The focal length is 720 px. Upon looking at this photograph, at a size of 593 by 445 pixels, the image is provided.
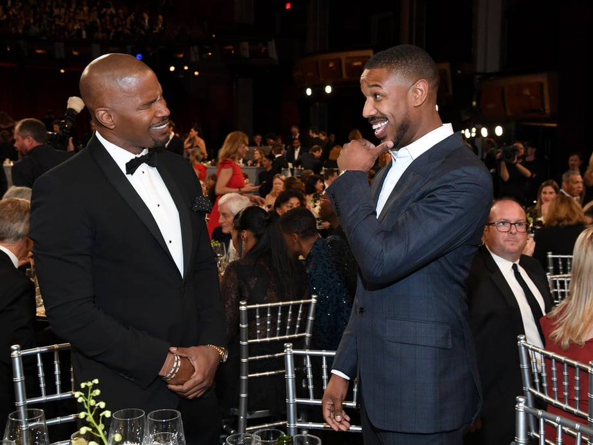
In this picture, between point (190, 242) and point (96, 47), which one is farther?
point (96, 47)

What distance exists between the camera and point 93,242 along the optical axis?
75.3 inches

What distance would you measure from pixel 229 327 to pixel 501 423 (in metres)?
1.44

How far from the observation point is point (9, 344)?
3.18 m

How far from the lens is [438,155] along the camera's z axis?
181cm

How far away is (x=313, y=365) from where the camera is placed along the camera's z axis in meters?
3.97

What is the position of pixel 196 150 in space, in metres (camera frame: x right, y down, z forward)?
(-1.33, -0.96, 9.58)

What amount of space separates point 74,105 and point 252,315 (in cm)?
270

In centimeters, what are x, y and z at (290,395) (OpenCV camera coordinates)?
(-2, 55, 229)

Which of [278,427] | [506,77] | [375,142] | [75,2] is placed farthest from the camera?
[75,2]

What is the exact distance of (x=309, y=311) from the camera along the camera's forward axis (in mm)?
3633

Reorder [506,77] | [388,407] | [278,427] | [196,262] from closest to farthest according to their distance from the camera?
[388,407], [196,262], [278,427], [506,77]

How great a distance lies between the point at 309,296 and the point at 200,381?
2.04 meters

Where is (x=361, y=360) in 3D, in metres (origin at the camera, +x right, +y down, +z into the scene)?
(0.17, 0.35, 1.86)

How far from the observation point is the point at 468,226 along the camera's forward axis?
1.74 metres

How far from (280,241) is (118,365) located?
6.79ft

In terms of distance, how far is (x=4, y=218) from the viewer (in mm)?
3284

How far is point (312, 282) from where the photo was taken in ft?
13.5

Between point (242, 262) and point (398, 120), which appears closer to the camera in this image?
point (398, 120)

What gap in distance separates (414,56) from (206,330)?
0.99 m

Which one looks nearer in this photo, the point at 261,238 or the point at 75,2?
the point at 261,238

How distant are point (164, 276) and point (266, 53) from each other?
17321 mm

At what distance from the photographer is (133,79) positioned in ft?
6.34
